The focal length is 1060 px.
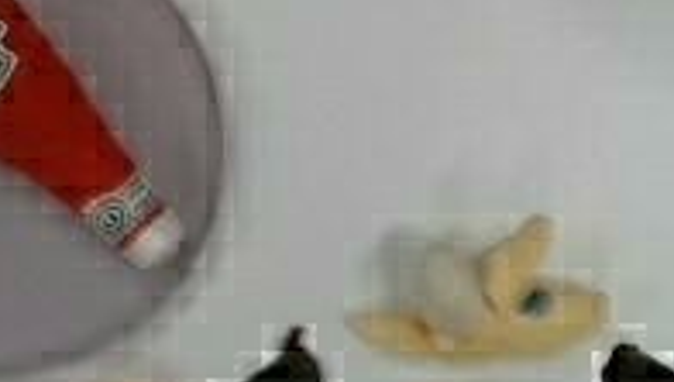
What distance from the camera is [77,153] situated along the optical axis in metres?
0.53

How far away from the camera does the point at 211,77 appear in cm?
59.0

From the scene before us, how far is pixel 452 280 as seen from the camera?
59.3 centimetres

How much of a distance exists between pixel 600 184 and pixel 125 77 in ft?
0.89

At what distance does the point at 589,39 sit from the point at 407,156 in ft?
0.39

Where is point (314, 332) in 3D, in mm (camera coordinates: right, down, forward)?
(-12, 79, 589)

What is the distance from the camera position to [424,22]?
0.59 metres

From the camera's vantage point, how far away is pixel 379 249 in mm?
593

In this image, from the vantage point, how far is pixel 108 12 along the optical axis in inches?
22.87

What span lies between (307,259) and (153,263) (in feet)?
0.28

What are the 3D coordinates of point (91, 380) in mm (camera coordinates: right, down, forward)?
(-137, 106, 582)

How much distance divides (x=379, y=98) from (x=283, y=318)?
13.4 cm

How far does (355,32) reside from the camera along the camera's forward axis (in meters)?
0.59

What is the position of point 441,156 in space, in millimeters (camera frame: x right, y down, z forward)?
(58, -19, 595)

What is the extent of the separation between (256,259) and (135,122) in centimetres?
10.2

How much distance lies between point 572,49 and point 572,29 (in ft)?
0.04

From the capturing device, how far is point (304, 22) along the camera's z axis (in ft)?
1.95

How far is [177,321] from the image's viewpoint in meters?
0.58
